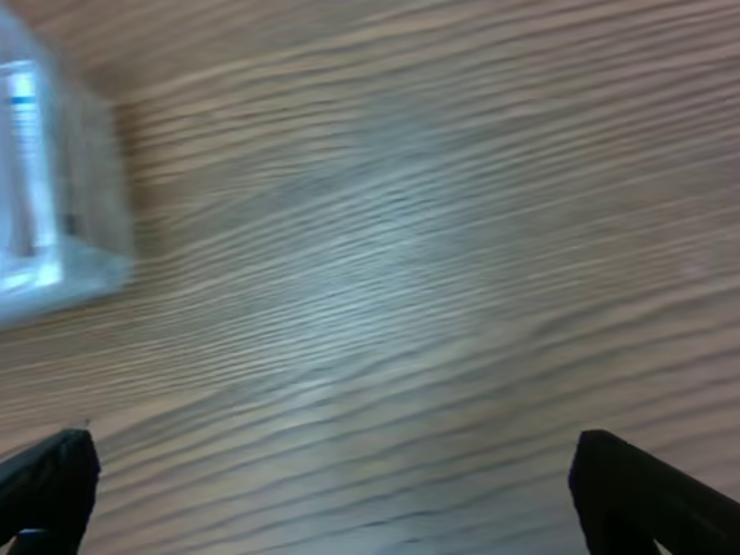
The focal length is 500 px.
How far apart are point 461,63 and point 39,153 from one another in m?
0.20

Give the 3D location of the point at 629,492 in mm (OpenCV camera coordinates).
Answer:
(39, 33, 79)

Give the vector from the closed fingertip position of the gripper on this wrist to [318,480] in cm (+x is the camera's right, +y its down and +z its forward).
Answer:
(-1.6, 5.9, 13.5)

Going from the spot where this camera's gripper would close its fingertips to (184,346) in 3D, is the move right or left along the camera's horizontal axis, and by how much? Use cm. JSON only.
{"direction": "left", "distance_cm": 8.4}

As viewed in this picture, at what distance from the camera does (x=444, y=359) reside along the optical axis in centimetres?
23.2

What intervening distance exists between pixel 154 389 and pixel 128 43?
7.37 inches

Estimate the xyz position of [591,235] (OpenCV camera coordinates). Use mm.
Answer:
(99, -19, 234)

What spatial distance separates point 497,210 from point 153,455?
0.20 metres

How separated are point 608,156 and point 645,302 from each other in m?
0.07

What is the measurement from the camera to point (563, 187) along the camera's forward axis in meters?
0.24

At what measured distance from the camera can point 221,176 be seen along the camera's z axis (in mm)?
250

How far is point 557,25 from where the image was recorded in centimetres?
24.5

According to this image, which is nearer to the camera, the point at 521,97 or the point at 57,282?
the point at 57,282

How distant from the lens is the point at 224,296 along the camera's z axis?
0.795ft

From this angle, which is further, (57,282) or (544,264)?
(544,264)

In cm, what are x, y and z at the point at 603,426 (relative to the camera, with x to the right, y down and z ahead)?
(10.0, 6.4, 22.4)

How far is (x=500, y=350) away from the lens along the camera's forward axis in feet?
0.76

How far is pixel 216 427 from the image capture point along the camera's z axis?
0.23m

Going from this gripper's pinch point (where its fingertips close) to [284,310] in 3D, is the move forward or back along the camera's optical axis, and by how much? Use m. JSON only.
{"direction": "forward", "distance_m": 0.145}

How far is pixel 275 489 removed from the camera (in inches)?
9.07

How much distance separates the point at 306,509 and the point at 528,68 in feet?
0.76

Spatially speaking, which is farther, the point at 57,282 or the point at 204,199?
the point at 204,199

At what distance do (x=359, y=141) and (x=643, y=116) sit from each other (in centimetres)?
13.0

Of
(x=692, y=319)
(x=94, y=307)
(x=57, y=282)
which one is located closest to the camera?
(x=57, y=282)

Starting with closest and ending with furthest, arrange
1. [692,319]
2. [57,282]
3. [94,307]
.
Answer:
[57,282], [692,319], [94,307]

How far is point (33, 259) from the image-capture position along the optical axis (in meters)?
0.19

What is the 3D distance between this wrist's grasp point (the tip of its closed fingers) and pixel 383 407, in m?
0.14
